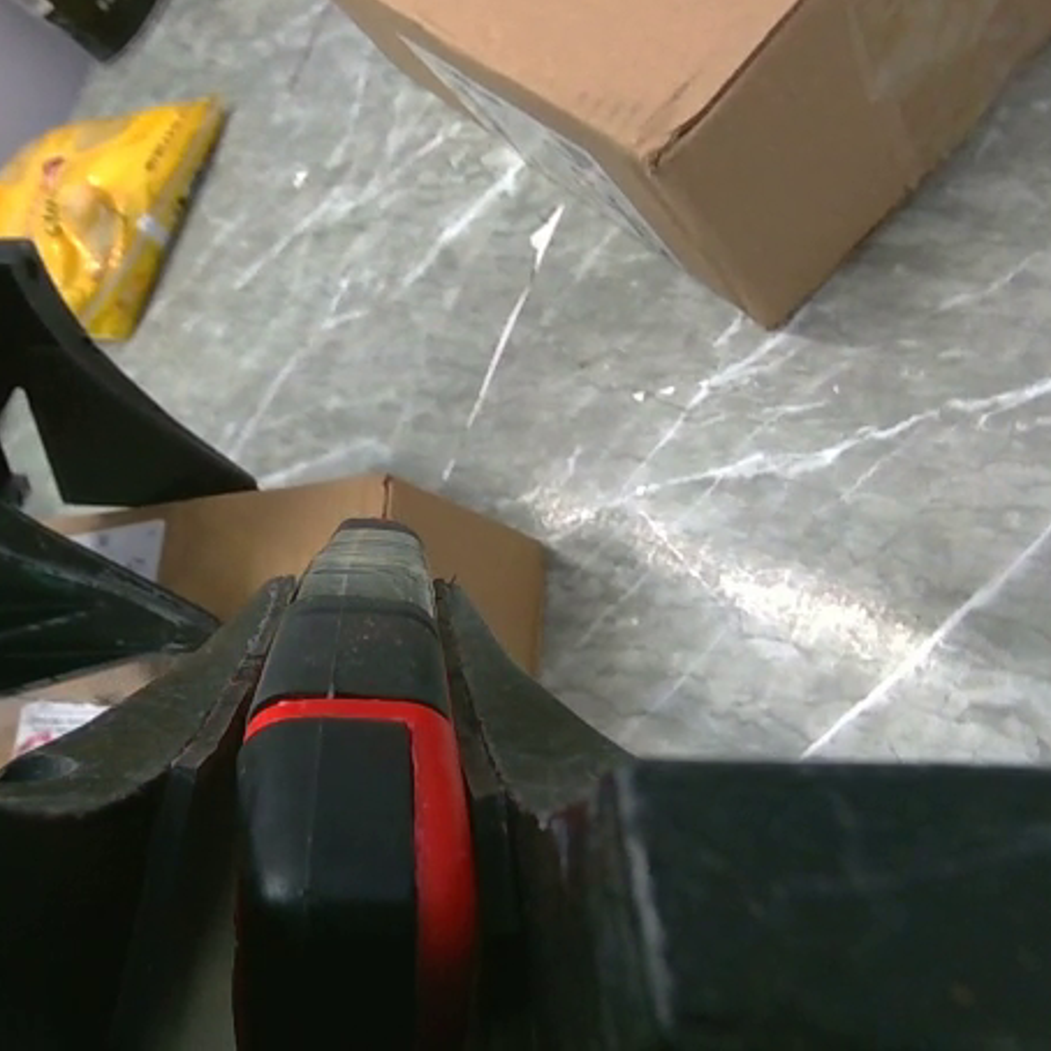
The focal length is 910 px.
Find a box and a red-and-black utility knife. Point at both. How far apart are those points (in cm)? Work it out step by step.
Box: pixel (744, 100), depth ~ 22.4 cm
Red-and-black utility knife: pixel (359, 860), depth ~ 6.4 cm
Gap across the image ~ 15.2 cm
Depth gap = 22.4 - 6.4 = 16.0 cm
Straight-line distance = sqrt(gap across the image**2 + depth gap**2) = sqrt(15.2**2 + 16.0**2) = 22.1 cm
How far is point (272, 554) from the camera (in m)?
0.286
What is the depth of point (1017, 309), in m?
0.260
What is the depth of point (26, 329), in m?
0.300
